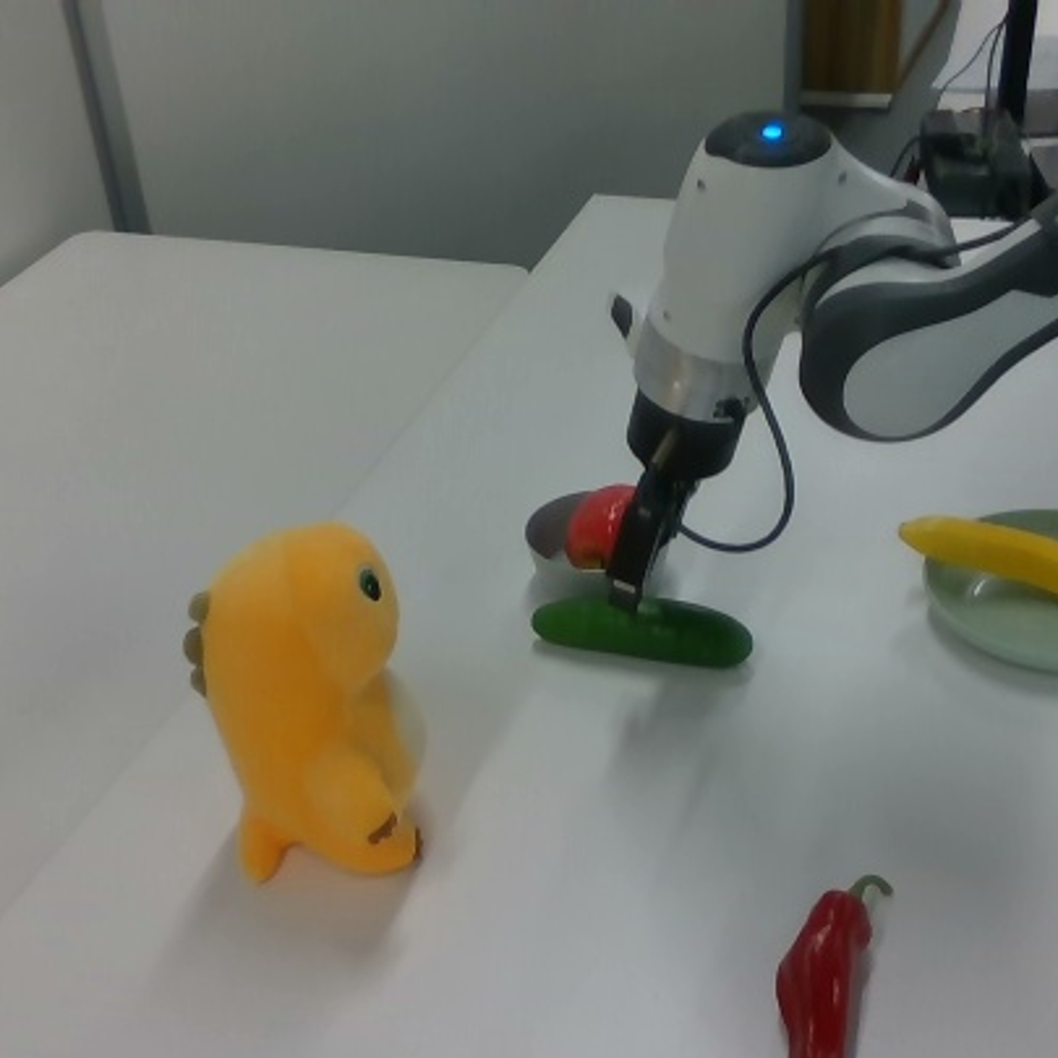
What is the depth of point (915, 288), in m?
0.871
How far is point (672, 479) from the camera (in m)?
1.052
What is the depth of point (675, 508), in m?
1.081
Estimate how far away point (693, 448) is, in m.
1.032
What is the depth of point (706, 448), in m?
1.033
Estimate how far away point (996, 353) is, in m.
0.873
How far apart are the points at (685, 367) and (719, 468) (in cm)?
9.6
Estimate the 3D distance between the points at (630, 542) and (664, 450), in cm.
6.4
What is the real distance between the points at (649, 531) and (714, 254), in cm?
19.6
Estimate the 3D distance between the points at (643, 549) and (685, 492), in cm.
5.6
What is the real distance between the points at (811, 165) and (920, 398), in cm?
14.6
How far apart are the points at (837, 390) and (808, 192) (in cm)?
11.5
